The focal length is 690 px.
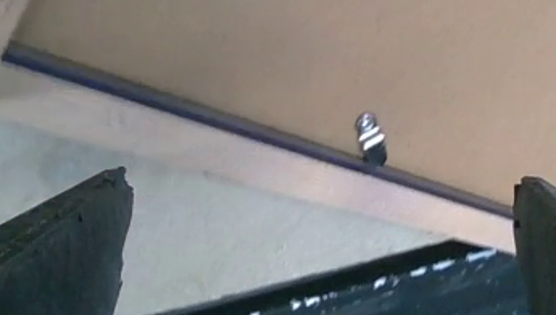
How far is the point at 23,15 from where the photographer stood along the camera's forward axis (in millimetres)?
179

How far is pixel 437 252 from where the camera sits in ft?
1.038

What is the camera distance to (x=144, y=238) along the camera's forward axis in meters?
0.239

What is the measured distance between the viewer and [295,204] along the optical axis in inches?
10.11

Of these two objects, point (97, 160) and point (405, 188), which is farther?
point (405, 188)

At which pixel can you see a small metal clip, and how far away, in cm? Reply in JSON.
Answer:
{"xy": [369, 136], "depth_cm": 25.0}

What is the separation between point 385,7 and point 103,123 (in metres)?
0.094

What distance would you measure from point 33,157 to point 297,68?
0.267ft

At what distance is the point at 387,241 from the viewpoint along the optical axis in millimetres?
292

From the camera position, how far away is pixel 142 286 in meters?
0.251

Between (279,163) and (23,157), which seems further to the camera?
(279,163)

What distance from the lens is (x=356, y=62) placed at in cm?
22.8

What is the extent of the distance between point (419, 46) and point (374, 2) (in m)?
0.028

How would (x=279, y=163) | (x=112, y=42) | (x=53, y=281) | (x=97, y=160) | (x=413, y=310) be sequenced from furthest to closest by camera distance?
(x=413, y=310) → (x=279, y=163) → (x=97, y=160) → (x=112, y=42) → (x=53, y=281)

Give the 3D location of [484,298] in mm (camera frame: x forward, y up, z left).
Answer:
(354, -71, -106)

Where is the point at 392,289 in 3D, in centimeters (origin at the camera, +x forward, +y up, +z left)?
(31.8, -5.9, -5.2)

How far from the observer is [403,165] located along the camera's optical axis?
0.878 feet

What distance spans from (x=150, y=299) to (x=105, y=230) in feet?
0.411
